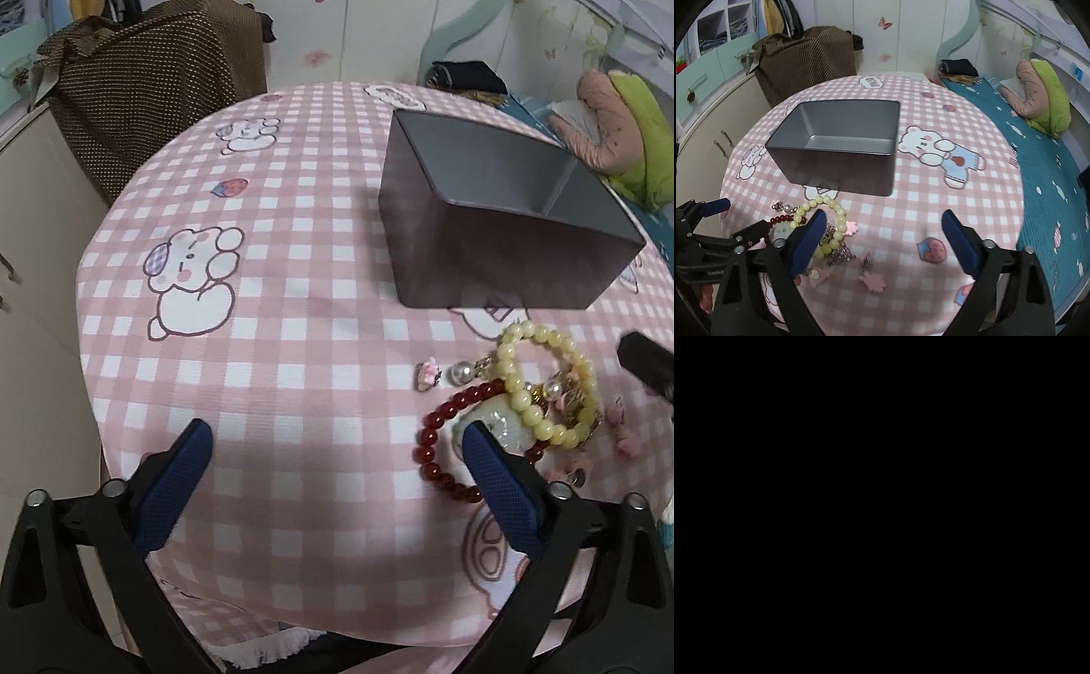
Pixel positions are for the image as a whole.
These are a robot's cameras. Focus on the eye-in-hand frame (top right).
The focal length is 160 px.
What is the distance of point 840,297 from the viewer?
0.356 ft

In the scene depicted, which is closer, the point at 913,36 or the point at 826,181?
the point at 826,181

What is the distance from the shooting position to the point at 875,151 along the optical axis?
21.9 centimetres

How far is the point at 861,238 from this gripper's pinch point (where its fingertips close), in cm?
4.5

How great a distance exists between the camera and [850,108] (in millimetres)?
197

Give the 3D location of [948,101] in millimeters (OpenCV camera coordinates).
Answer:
(152, -153, 321)

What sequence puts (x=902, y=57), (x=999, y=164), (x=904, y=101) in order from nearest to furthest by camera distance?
(x=999, y=164) → (x=904, y=101) → (x=902, y=57)

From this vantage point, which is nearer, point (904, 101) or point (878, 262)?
point (878, 262)

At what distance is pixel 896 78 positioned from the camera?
1.311ft

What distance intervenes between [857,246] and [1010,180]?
0.228 meters

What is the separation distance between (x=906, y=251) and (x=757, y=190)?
217 mm

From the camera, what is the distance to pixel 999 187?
178 mm

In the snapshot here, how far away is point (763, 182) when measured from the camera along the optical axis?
190mm

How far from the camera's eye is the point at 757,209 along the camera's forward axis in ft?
0.530

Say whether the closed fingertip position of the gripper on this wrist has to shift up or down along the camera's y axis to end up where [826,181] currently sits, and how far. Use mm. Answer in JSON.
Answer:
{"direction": "up", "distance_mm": 22}

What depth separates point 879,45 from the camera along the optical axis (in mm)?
1126

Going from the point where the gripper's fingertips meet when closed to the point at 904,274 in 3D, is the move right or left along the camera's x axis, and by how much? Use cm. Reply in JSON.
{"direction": "right", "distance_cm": 1.9}

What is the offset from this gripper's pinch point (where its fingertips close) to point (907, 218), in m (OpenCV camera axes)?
(0.025, 0.016, 0.032)

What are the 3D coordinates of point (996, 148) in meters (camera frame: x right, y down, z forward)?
(0.199, -0.035, 0.226)

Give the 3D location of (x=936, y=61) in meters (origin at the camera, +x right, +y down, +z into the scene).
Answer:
(0.502, -1.000, 1.193)

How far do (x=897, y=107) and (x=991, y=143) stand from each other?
0.186m

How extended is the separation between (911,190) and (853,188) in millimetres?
66

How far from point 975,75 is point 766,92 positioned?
1.585m

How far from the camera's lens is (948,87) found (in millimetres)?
1050

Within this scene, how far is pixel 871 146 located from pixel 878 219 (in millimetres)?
105

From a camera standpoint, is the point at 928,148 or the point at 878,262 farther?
the point at 928,148

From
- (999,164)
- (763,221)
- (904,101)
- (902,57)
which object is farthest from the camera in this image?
(902,57)
